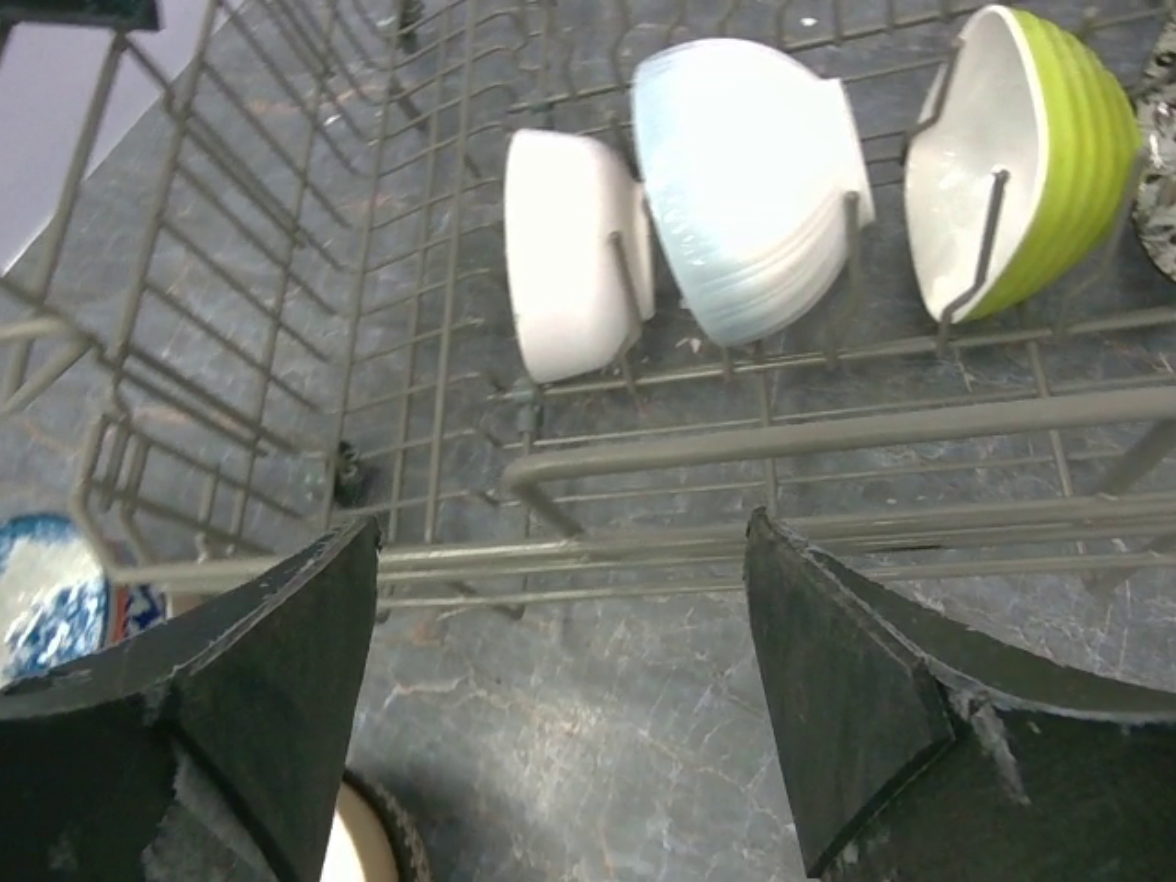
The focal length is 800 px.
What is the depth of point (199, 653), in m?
0.084
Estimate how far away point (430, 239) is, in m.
0.488
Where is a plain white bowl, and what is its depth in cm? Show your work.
Pixel: (570, 188)
Edge pixels: (566, 134), (590, 370)
Size in the image = sqrt((590 - 566)^2 + (370 - 134)^2) = 237 px
Actual size: about 9.5 cm
Depth = focal length * actual size / size in the image = 800 * 9.5 / 237 = 32.1 cm
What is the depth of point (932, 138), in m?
0.334
